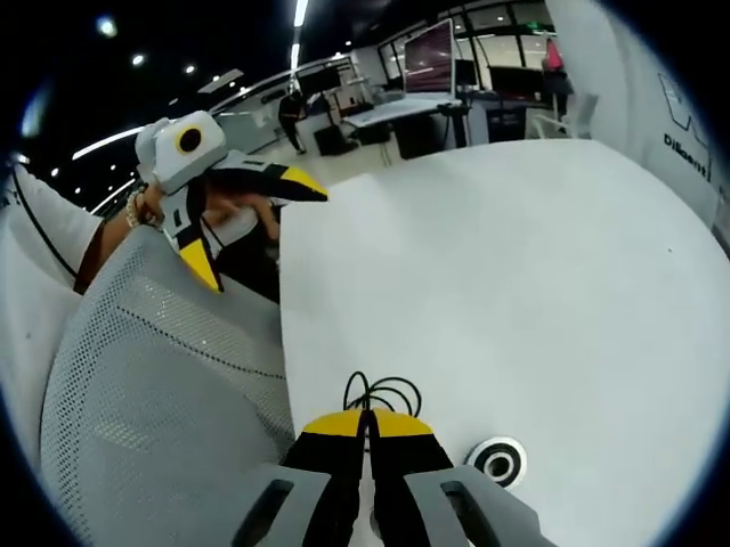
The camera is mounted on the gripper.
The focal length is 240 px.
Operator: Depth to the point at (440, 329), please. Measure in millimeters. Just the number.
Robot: 196
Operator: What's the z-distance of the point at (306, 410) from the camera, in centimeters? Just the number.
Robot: 17.4
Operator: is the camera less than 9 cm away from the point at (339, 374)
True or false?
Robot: False
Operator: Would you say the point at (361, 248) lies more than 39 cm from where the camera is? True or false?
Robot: False
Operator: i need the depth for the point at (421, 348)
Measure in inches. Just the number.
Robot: 7.4
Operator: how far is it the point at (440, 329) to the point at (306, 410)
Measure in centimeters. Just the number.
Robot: 13.1
